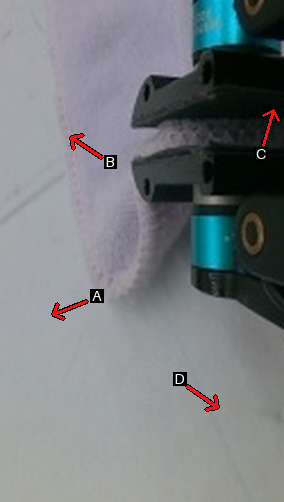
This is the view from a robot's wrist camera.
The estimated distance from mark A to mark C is 8.1 cm.
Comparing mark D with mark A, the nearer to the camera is mark D.
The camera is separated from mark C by 8.3 cm.
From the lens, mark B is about 12.6 cm away.
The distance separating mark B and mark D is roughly 7.3 cm.
